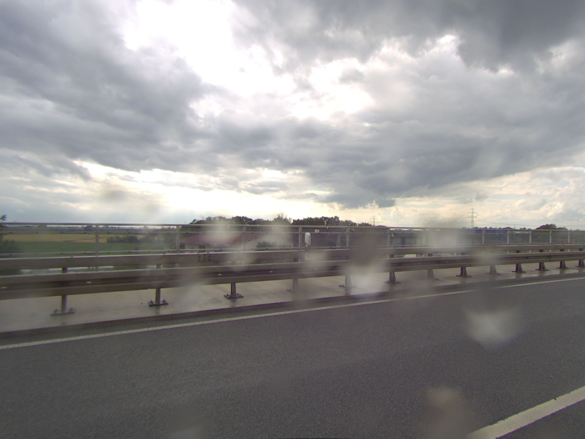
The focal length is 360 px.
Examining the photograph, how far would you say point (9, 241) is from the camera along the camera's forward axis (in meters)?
31.0

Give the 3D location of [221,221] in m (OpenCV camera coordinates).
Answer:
(-1.96, 0.05, 10.12)

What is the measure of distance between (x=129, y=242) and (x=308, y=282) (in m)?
4.49

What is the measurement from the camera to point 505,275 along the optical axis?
950 cm

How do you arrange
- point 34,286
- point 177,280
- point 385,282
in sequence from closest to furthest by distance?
point 34,286
point 177,280
point 385,282

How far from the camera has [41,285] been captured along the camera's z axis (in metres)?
5.34

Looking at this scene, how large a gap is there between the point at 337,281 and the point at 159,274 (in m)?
3.73

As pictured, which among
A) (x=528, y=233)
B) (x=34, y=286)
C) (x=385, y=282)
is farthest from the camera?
(x=528, y=233)

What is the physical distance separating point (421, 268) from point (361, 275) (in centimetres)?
244

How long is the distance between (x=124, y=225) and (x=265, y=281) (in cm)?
373

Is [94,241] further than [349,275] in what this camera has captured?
Yes

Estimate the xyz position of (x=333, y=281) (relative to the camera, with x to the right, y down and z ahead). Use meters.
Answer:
(0.91, 1.32, 7.95)

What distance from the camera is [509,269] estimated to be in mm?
10661

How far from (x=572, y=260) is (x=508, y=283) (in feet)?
25.4

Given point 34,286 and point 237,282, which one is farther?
point 237,282

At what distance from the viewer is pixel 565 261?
13385 millimetres

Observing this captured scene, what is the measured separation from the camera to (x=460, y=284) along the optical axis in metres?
8.45

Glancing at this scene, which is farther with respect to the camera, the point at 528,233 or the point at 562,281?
the point at 528,233

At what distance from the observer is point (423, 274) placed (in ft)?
30.9

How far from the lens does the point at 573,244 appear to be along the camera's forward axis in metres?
12.7

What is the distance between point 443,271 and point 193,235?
276 inches

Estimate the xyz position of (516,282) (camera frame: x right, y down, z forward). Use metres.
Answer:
(5.66, 1.52, 8.77)

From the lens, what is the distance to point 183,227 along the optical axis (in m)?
9.59
